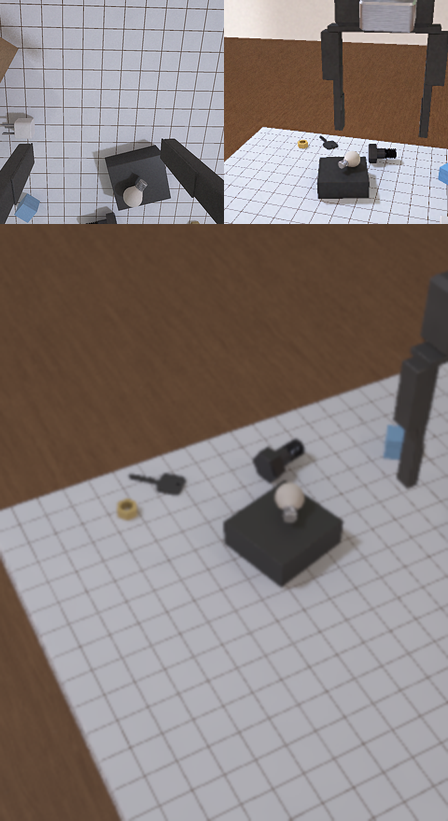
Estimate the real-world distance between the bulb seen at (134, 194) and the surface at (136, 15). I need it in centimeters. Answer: 23.8 centimeters.
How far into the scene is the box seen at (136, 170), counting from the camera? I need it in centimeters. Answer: 29.8 centimeters.
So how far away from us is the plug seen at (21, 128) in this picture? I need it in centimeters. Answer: 26.4 centimeters.
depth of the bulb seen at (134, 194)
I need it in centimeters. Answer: 28.2 centimeters.
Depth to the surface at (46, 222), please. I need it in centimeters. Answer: 33.6 centimeters.
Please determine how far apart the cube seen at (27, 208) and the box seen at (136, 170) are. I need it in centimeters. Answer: 17.4 centimeters.
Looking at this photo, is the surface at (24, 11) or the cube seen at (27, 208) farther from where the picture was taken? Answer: The cube seen at (27, 208).
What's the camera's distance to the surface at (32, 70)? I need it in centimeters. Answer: 27.1 centimeters.
